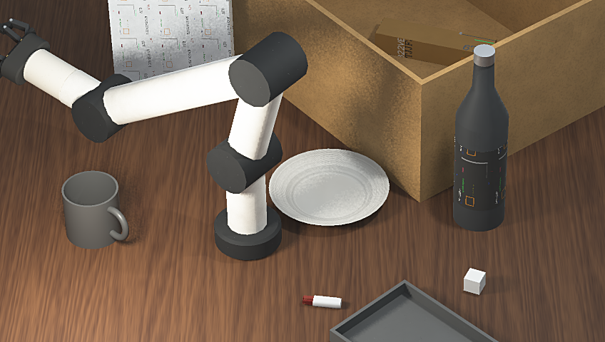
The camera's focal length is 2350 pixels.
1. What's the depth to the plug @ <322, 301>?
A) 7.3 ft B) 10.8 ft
B) 10.8 ft
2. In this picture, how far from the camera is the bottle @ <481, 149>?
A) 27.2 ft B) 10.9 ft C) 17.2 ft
B) 10.9 ft
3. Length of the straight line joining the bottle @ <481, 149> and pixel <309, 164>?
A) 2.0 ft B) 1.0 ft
B) 1.0 ft
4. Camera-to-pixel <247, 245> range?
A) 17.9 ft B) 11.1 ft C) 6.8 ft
B) 11.1 ft
